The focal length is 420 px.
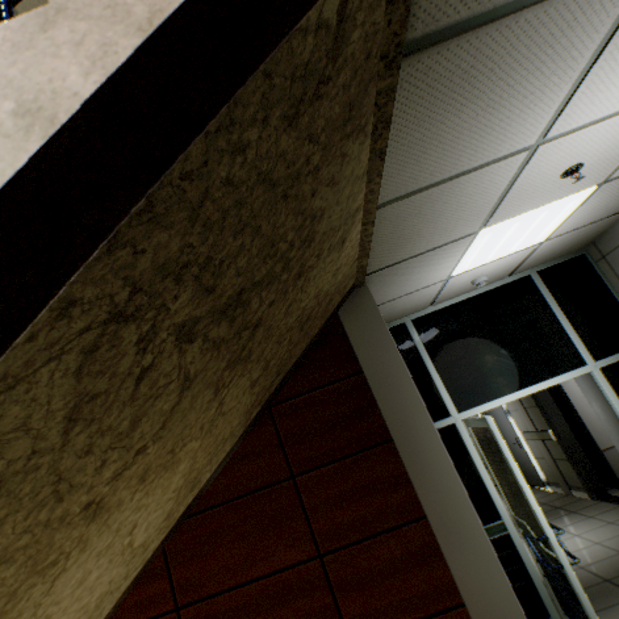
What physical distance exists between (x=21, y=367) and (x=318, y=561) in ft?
8.53

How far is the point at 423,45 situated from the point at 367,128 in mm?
314

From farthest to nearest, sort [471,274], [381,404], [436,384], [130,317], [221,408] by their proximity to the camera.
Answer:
[436,384]
[471,274]
[381,404]
[221,408]
[130,317]

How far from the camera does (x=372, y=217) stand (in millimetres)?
2289

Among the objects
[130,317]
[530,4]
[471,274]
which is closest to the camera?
[130,317]

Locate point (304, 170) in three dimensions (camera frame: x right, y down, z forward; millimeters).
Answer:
(-21, -438, 1317)

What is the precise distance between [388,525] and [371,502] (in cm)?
16

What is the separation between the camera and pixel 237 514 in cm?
288

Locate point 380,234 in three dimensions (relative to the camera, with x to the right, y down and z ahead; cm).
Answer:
(44, -48, 275)

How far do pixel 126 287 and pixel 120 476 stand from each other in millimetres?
914

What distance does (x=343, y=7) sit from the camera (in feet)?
3.26

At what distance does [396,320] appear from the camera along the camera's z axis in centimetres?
523

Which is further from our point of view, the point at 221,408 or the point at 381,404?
the point at 381,404

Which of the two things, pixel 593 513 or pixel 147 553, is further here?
pixel 593 513

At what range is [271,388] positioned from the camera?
2802 millimetres

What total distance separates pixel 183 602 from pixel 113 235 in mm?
2889

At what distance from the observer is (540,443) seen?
8.48 meters

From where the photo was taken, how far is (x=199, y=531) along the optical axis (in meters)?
2.86

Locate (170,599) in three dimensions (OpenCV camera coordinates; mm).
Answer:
(-930, 1921, 2741)

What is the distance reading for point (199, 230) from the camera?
101 cm

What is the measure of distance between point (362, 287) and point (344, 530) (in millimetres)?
1698

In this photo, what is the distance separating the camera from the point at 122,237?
0.79m

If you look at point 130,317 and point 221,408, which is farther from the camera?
point 221,408
